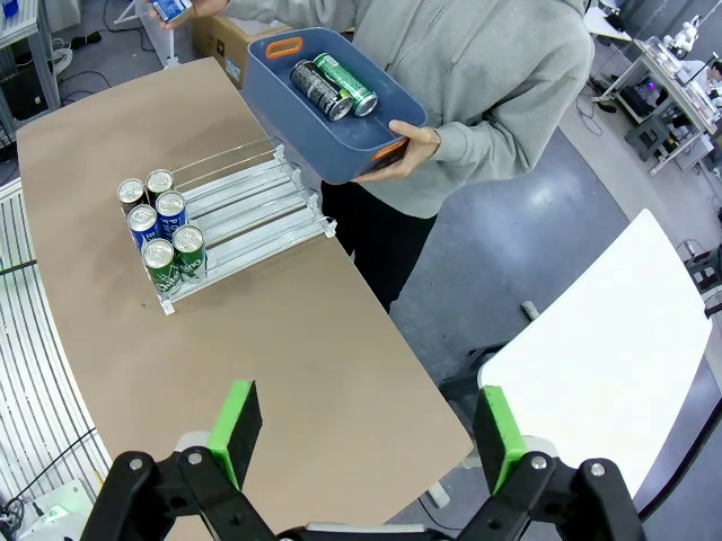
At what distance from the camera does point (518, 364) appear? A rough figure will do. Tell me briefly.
Somewhere near 0.86 m.
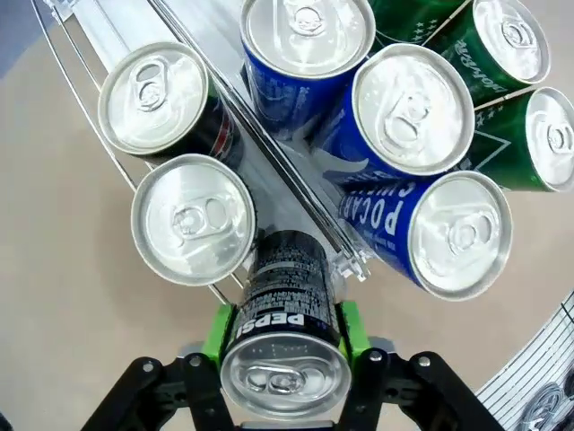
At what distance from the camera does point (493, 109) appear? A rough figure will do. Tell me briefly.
Somewhere near 0.14 m.
